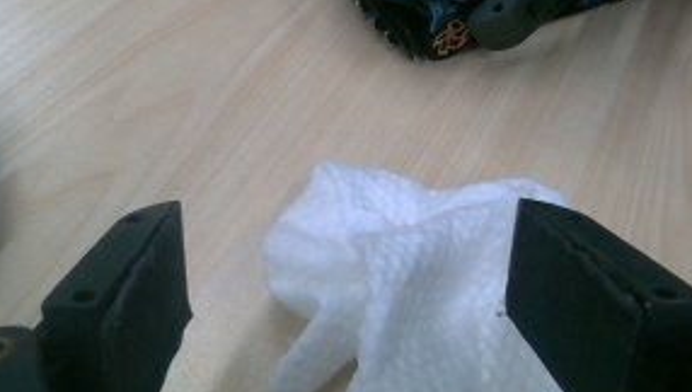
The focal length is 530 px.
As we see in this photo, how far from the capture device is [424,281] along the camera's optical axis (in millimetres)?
118

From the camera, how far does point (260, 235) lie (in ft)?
0.52

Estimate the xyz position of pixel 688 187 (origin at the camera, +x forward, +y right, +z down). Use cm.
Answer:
(18.8, 11.5, -0.3)

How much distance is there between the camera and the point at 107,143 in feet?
0.55

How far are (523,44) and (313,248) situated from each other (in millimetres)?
139

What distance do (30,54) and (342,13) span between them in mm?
120

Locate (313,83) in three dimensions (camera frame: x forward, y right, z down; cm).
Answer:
(19.2, -1.2, -4.1)

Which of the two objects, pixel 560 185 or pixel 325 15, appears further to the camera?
pixel 325 15

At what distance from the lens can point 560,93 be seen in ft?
0.67

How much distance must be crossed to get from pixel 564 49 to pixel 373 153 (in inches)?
3.85

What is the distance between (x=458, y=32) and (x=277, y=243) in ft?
0.38

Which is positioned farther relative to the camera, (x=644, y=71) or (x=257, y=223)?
(x=644, y=71)

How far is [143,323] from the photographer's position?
0.240ft

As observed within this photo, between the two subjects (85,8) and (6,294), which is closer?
(6,294)

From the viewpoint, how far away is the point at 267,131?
0.581ft

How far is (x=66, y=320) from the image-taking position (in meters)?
0.06

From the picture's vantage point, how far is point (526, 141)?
19.0cm

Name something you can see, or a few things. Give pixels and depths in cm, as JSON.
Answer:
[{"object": "crumpled white wipe", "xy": [414, 313], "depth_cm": 11.5}]
